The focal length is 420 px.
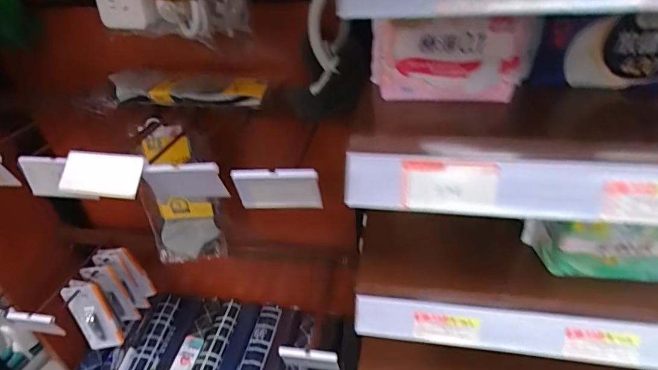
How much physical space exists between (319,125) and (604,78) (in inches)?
12.79

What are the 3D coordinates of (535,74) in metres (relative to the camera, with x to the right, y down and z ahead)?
(0.202, -0.108, 0.408)

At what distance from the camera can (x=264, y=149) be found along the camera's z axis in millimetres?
664

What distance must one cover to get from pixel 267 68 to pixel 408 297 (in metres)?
0.36

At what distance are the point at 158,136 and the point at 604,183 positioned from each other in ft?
1.75

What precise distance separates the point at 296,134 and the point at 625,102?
1.286 feet

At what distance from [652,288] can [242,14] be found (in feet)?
1.71

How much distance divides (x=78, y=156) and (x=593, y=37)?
19.38 inches

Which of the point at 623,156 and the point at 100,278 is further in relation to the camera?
the point at 100,278

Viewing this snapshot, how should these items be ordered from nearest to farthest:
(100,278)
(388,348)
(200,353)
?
(388,348)
(100,278)
(200,353)

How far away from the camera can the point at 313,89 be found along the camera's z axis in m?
0.47

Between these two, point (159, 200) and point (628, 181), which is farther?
point (159, 200)

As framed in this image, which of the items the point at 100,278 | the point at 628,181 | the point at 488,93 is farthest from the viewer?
the point at 100,278

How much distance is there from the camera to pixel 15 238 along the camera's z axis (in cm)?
85.8

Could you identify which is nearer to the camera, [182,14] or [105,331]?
[182,14]

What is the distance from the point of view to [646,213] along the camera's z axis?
0.30 m

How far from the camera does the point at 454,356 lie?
53.3 centimetres

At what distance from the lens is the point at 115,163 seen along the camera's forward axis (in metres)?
0.40

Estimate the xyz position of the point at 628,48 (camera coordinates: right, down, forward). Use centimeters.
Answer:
(26.4, -12.1, 36.9)

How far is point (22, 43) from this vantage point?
1.711 feet

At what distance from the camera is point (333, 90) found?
471mm

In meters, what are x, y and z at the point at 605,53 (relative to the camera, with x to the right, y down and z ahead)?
(0.249, -0.118, 0.376)

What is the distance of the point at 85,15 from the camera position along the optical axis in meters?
0.52
